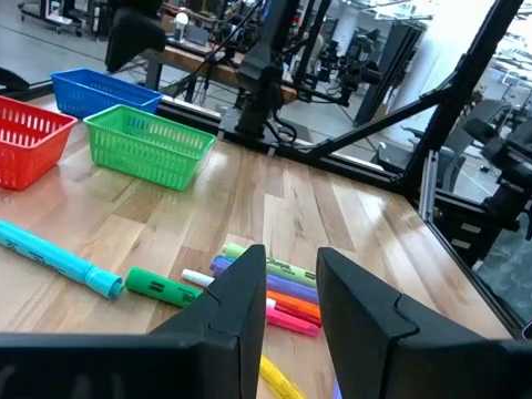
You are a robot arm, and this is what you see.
If the blue marker at x=12, y=237's image x-coordinate (increasing rightward) were mistakenly reported using the light green marker at x=280, y=269's, would the value be too large or too small?
too large
If the robot grabbed at the view's centre and missed the green tray at x=145, y=145, on which side of the green tray at x=145, y=145 did that attempt land, left or right?
right
From the camera's view, can you rule out the blue marker at x=12, y=237 being to the left of the light green marker at x=280, y=269?
no
